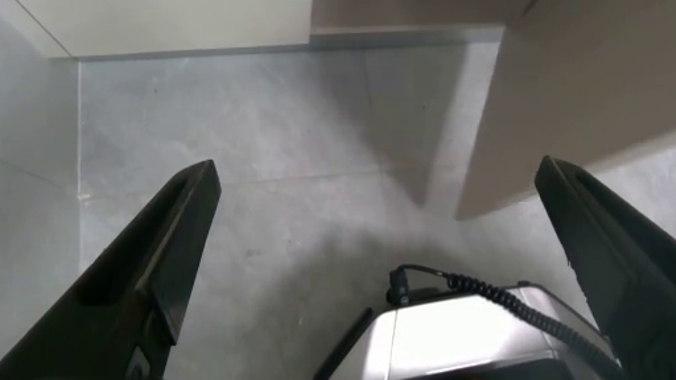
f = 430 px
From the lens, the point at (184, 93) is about 85.7 cm away.
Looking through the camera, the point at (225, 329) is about 75.9 cm away.
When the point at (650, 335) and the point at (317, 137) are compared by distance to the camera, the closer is the point at (650, 335).
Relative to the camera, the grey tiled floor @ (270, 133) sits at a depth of 86.0 cm.
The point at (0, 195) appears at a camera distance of 58.8 cm.
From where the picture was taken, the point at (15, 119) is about 63.7 cm away.
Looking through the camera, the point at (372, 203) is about 84.9 cm away.
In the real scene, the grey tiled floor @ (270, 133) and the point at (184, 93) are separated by 18.9 cm, point to point.
